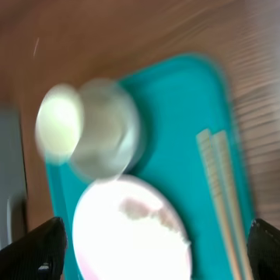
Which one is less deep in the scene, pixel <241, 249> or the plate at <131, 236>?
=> I'd say pixel <241, 249>.
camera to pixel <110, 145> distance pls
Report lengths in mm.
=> It's roughly 319 mm from the lens.
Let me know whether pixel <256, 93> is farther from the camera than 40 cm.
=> No
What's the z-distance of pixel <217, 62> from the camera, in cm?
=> Roughly 27.6 cm from the viewpoint.
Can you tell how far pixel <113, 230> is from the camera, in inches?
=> It's about 14.2 in away.
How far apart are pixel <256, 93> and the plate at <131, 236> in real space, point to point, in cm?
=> Somewhere around 24.0 cm.
